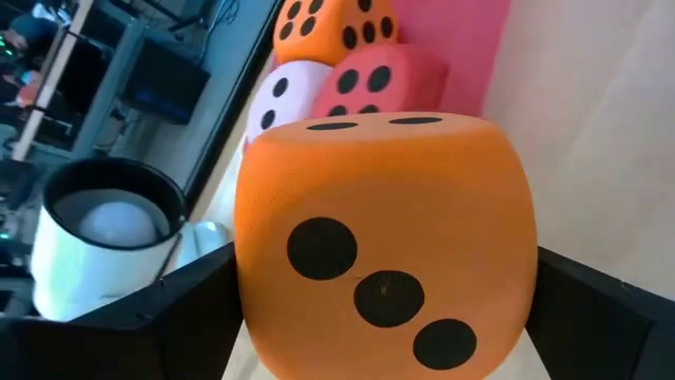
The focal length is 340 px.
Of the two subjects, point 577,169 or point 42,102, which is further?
point 42,102

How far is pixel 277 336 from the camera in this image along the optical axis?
0.270 feet

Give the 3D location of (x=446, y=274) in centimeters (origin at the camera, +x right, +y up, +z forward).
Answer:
(2.4, -1.8, 7.7)

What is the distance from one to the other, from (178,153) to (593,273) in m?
2.748

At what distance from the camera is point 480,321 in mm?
80

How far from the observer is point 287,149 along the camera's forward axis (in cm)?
7.7

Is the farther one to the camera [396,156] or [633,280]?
[633,280]

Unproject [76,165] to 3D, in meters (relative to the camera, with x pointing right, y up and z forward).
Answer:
(-0.236, 0.025, 0.301)

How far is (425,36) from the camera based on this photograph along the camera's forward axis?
277 mm

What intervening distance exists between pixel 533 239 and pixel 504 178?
0.016 meters

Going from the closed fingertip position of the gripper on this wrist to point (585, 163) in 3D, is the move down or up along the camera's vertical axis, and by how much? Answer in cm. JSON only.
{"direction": "up", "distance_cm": 3.6}

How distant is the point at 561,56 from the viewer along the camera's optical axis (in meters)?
0.210

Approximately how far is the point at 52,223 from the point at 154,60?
2829 mm

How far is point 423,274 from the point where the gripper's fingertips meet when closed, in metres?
0.034

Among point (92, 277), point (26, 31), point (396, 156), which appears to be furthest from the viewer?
point (26, 31)

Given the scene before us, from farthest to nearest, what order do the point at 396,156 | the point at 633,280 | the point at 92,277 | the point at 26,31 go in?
1. the point at 26,31
2. the point at 92,277
3. the point at 633,280
4. the point at 396,156

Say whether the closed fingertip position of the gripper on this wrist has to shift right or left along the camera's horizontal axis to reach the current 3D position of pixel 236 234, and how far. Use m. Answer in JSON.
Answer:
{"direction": "left", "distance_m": 0.035}

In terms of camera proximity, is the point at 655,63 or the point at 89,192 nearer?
the point at 655,63

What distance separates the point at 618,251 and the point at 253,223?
0.187m

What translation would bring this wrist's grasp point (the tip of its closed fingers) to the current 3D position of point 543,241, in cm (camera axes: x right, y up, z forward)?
(10.5, -0.8, 8.2)

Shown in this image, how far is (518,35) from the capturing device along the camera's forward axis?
231mm

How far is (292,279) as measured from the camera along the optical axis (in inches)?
3.05

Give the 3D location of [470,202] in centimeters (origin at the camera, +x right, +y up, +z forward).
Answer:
(2.8, -0.2, 7.4)

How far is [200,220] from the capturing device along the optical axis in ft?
1.378

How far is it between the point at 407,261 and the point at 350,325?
0.021 meters

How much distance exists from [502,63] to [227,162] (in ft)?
1.038

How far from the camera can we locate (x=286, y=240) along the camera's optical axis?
0.076 metres
